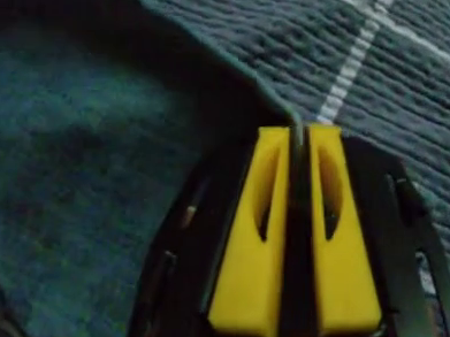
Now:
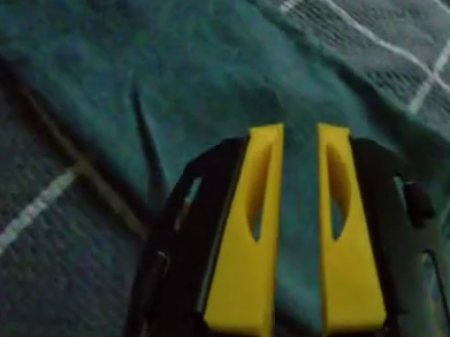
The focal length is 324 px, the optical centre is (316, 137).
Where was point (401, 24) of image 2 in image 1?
out of view
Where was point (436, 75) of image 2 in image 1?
[383, 14]
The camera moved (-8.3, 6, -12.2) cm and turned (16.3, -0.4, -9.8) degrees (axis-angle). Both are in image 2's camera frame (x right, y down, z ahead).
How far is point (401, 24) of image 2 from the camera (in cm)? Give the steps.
In image 1: out of view, so can't triangulate
Estimated depth ≈ 40.7 cm
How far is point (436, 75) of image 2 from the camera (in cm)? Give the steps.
In image 1: (383, 14)
Lens distortion: too large to triangulate
Estimated depth ≈ 37.9 cm
